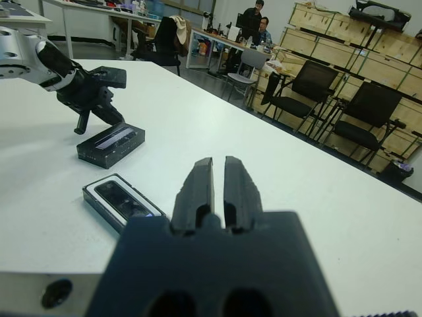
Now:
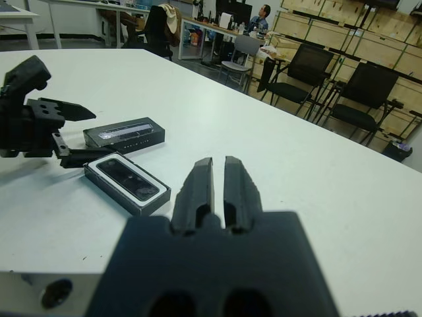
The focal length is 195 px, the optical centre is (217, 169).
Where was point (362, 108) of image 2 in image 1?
[364, 126]
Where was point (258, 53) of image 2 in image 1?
[264, 66]
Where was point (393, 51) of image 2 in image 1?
[397, 72]
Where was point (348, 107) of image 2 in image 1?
[350, 125]
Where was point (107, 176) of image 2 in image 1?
[104, 201]
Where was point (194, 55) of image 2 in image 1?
[202, 64]
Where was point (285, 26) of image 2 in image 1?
[292, 42]
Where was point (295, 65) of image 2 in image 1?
[300, 81]
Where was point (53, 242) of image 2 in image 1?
[47, 266]
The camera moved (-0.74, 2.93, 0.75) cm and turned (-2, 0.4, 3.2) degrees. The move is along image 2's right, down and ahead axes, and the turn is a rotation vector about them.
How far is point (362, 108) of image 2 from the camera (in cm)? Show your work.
Same point in image 1: (364, 126)
Lens distortion: small
Without the rotation = (364, 126) rotated by (2, -0.4, -3.2) degrees = (360, 111)
Shift in y = 111 - 108 = 3 px, too small to triangulate
Estimated depth ≈ 224.1 cm
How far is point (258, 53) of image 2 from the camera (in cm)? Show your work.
Same point in image 1: (264, 66)
Lens distortion: small
Without the rotation = (264, 66) rotated by (2, -0.4, -3.2) degrees = (257, 55)
Shift in y = 55 - 53 = 2 px, too small to triangulate
Estimated depth ≈ 259.6 cm
